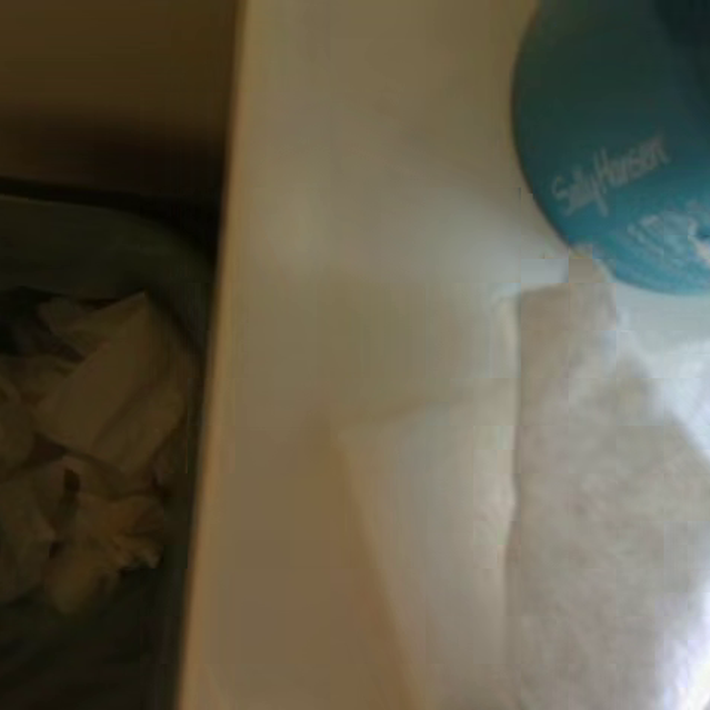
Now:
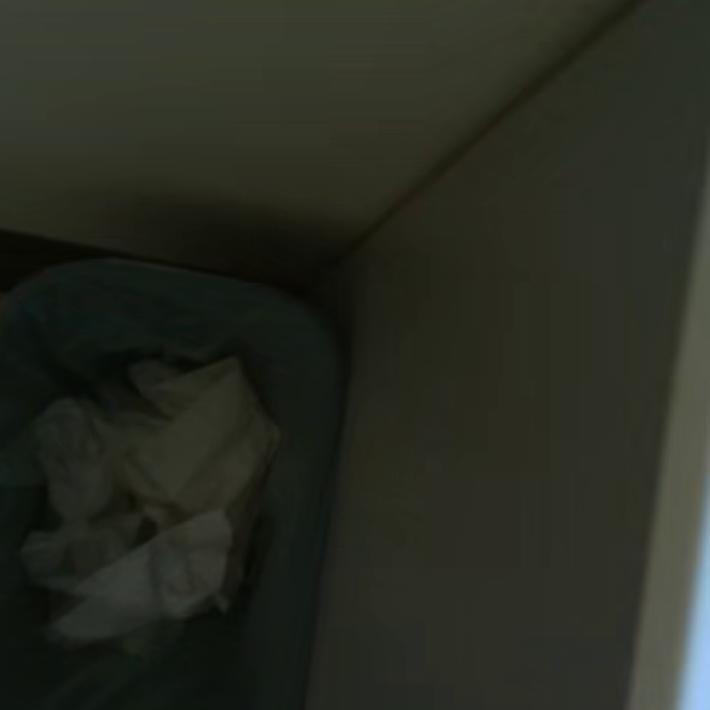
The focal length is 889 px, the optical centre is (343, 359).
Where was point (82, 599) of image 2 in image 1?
[8, 555]
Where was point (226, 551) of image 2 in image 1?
[150, 502]
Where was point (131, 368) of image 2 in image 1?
[40, 307]
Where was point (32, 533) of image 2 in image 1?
out of view
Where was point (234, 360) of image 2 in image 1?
[144, 295]
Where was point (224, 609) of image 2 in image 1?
[153, 565]
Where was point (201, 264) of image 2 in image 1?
[112, 186]
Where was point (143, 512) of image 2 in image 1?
[63, 462]
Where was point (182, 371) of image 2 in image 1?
[95, 308]
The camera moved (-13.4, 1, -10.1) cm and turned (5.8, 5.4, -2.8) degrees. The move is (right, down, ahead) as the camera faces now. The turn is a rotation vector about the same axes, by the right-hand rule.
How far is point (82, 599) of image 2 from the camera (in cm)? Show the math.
Same point in image 1: (8, 555)
Lens distortion: small
Without the rotation = (8, 555) rotated by (-5.8, -5.4, 2.8) degrees = (-115, 642)
Disparity in x = -115 − 82 = -197 px
Pixels from centre = -115 − 343 = -458 px
Depth = (focal length × move right − pixels from centre × move ahead) / disparity = (889 × (-13.4) − (-458) × (-10.1)) / (-197) = (-11912.6 − 4625.8) / (-197) = -16538.4 / (-197) = 84.0 cm
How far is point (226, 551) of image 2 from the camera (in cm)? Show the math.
Same point in image 1: (150, 502)
Lens distortion: small
Without the rotation = (150, 502) rotated by (-5.8, -5.4, 2.8) degrees = (45, 589)
Disparity in x = 45 − 226 = -181 px
Pixels from centre = 45 − 343 = -298 px
Depth = (focal length × move right − pixels from centre × move ahead) / disparity = (889 × (-13.4) − (-298) × (-10.1)) / (-181) = (-11912.6 − 3009.8) / (-181) = -14922.4 / (-181) = 82.4 cm
